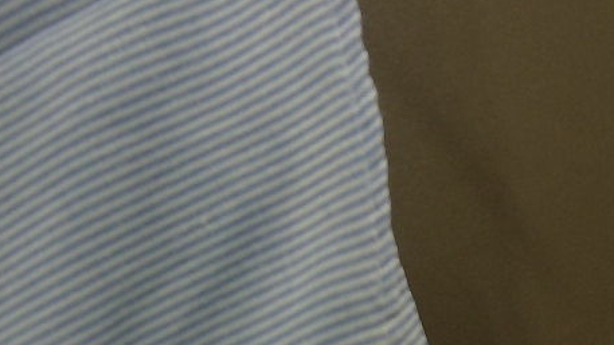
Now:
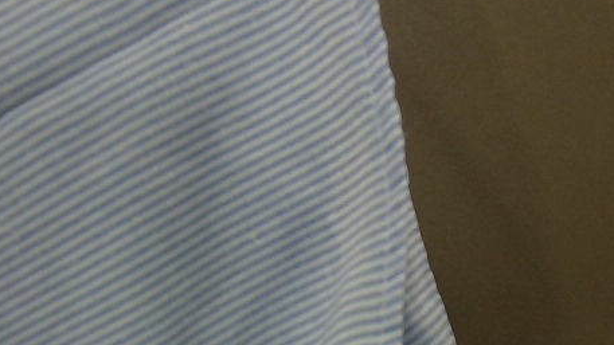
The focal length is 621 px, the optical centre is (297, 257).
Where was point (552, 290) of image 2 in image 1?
[534, 286]
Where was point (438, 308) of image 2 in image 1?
[409, 302]
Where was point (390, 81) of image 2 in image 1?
[363, 54]
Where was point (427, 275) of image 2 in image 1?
[401, 270]
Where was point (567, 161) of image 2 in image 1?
[551, 147]
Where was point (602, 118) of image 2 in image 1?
[589, 102]
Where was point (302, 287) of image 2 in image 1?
[261, 278]
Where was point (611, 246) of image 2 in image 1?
[598, 239]
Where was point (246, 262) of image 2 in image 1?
[199, 248]
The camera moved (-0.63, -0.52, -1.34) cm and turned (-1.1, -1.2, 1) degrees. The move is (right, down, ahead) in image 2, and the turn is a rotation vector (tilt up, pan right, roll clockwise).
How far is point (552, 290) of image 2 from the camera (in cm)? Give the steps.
Same point in image 1: (534, 286)
Lens distortion: small
Without the rotation = (534, 286) rotated by (1.1, 1.2, -1) degrees = (549, 270)
Parallax in y = 270 - 290 = -20 px
Pixels from centre = 270 - 257 = 13 px
Depth = (focal length * move down - pixels from centre * move ahead) / parallax = (621 * (-0.52) - 13 * (-1.34)) / (-20) = (-322.92 - (-17.42)) / (-20) = -305.5 / (-20) = 15.3 cm
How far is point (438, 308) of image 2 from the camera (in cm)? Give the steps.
Same point in image 1: (409, 302)
Lens distortion: small
Without the rotation = (409, 302) rotated by (1.1, 1.2, -1) degrees = (423, 288)
Parallax in y = 288 - 308 = -20 px
Pixels from centre = 288 - 257 = 31 px
Depth = (focal length * move down - pixels from centre * move ahead) / parallax = (621 * (-0.52) - 31 * (-1.34)) / (-20) = (-322.92 - (-41.54)) / (-20) = -281.38 / (-20) = 14.1 cm
